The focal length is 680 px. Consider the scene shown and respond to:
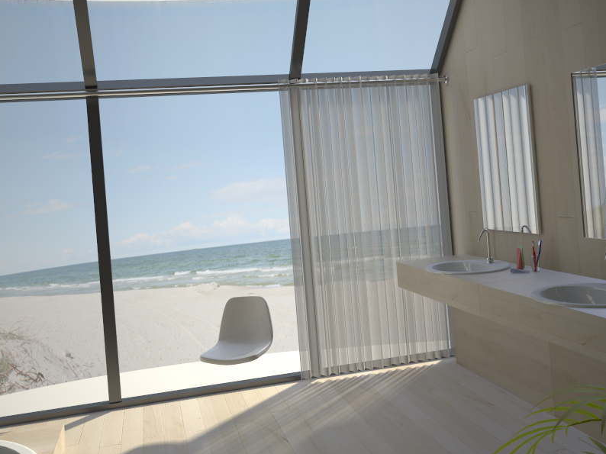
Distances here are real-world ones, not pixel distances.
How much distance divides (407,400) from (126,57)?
12.0 m

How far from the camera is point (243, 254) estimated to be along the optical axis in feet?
49.1

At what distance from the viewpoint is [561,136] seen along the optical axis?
142 inches

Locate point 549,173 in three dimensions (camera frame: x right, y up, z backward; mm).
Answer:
(1384, 300, -3749)

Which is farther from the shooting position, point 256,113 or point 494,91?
point 256,113

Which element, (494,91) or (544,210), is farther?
(494,91)

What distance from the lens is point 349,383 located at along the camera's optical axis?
15.3 ft

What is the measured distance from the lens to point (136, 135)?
14.4 meters

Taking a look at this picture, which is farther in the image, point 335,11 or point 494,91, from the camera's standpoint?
point 335,11

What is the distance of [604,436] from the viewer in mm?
3330

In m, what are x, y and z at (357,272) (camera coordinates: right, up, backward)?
(0.39, -0.32, -4.83)

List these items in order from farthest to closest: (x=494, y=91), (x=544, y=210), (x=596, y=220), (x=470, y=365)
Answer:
1. (x=470, y=365)
2. (x=494, y=91)
3. (x=544, y=210)
4. (x=596, y=220)

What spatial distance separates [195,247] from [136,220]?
4.51 ft

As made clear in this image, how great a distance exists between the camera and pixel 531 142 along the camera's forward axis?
151 inches

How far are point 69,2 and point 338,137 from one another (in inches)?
445

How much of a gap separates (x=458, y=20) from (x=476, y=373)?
2.42m

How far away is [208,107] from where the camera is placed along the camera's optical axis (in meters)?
14.7

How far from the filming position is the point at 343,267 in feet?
15.7

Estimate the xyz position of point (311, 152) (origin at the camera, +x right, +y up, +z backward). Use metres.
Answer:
(0.06, 0.52, -4.66)

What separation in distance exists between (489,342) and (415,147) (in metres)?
1.45

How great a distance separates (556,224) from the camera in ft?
12.3

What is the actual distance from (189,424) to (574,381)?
2.20 metres

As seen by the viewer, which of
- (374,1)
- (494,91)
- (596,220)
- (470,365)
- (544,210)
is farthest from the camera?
(374,1)
